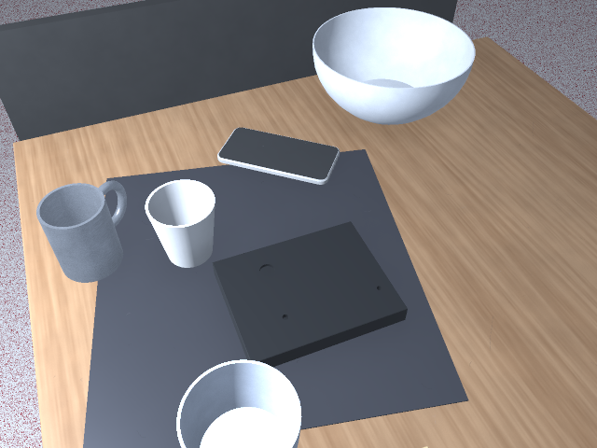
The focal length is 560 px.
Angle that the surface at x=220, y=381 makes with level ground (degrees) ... 86
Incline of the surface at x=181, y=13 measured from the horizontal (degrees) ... 90
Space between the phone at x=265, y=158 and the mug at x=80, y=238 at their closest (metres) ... 0.144
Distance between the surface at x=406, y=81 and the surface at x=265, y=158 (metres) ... 0.280
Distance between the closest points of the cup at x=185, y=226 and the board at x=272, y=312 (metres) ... 0.017
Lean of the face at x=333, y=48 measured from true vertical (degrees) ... 23
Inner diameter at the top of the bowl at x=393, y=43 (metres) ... 0.216
